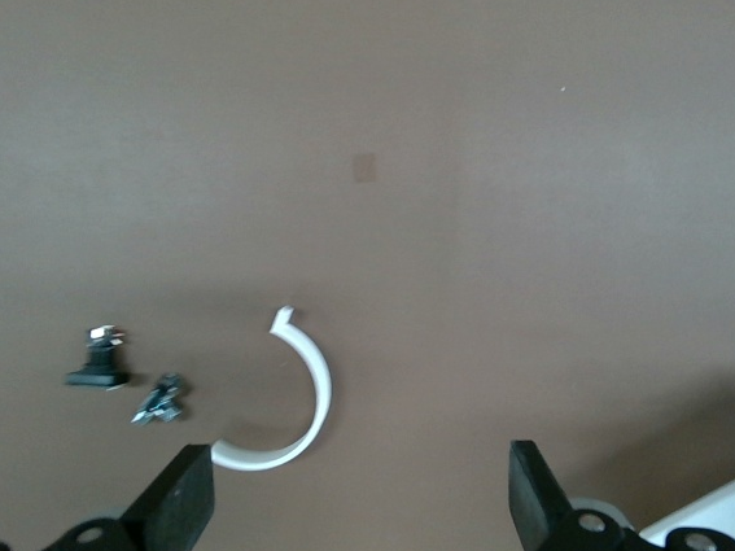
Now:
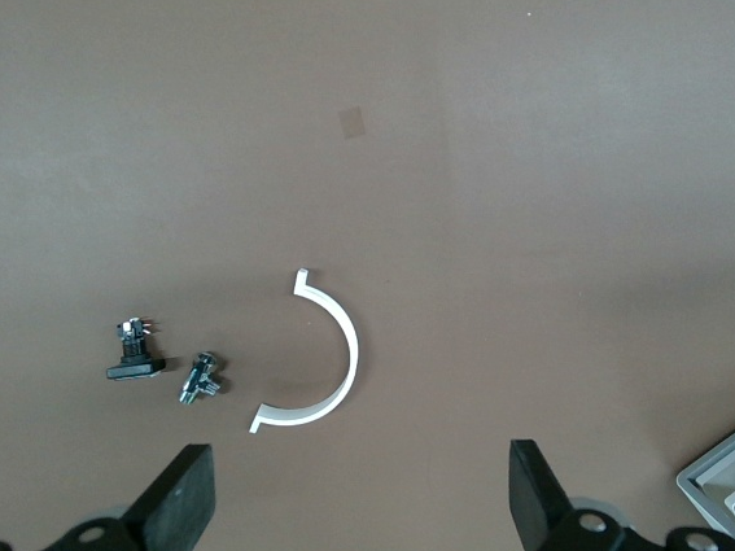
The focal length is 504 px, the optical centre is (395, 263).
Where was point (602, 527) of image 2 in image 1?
on the gripper
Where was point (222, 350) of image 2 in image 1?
[189, 375]
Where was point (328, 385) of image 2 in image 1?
[290, 433]
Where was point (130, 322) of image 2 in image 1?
[103, 328]
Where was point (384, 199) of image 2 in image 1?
[383, 250]
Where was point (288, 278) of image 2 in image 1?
[270, 313]
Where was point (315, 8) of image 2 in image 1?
[348, 50]
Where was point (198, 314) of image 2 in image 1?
[172, 333]
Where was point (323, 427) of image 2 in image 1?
[276, 477]
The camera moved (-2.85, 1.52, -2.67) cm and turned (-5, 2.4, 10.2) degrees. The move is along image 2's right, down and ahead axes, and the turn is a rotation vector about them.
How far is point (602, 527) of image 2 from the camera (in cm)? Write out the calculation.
Match in image 1: it moves with the camera, so can't triangulate
Depth ≈ 10.1 cm
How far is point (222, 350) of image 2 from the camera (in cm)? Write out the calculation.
Match in image 1: (189, 375)
Lens distortion: small
With the camera's turn undone = (189, 375) rotated by (5, -2.4, -10.2) degrees = (187, 368)
Disparity in x = 187 - 222 = -35 px
Pixels from centre = 187 - 395 = -208 px
Depth = (focal length * move right - pixels from centre * move ahead) / disparity = (504 * (-2.85) - (-208) * (-2.67)) / (-35) = (-1436.4 - 555.36) / (-35) = -1991.76 / (-35) = 56.9 cm
